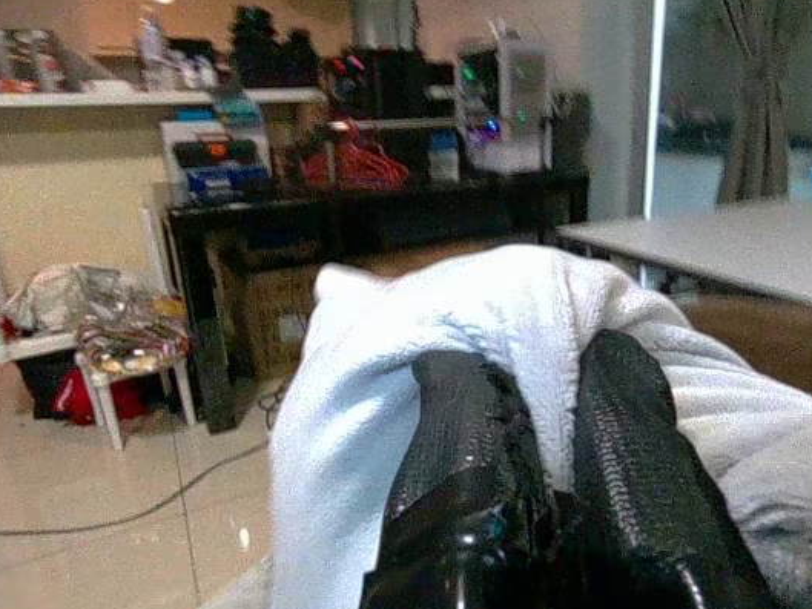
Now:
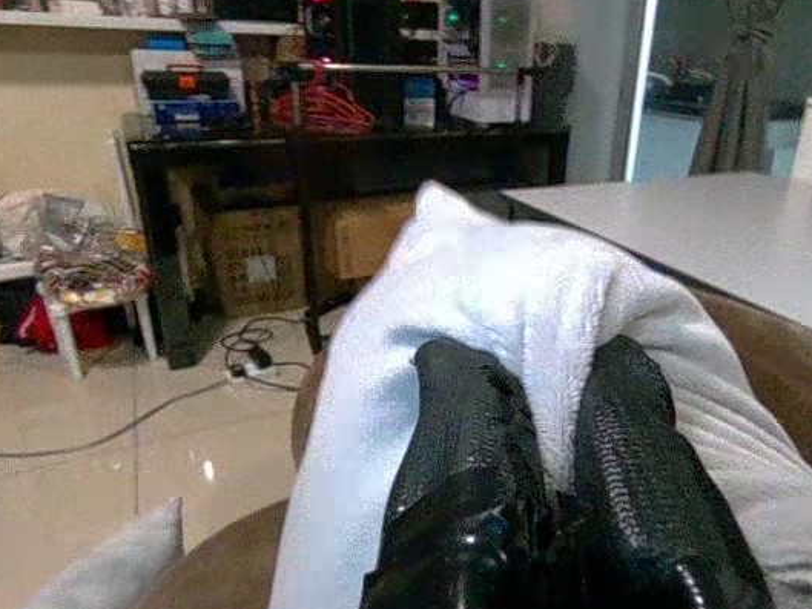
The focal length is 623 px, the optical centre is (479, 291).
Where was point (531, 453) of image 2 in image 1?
on the gripper
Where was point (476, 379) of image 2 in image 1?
on the gripper
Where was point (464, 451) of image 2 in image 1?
on the gripper
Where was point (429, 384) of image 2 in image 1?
on the gripper
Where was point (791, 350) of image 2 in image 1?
out of view
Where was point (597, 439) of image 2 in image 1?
on the gripper
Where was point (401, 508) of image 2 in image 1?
on the gripper
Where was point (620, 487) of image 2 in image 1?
on the gripper
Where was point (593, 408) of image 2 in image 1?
on the gripper
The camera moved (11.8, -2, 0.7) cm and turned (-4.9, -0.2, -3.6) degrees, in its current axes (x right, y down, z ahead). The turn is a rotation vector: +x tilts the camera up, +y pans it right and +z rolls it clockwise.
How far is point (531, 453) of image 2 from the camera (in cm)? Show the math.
Same point in image 1: it moves with the camera, so can't triangulate
Depth by eye ~ 6.7 cm
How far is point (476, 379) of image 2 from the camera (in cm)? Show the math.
Same point in image 1: it moves with the camera, so can't triangulate
Depth by eye ~ 7.8 cm
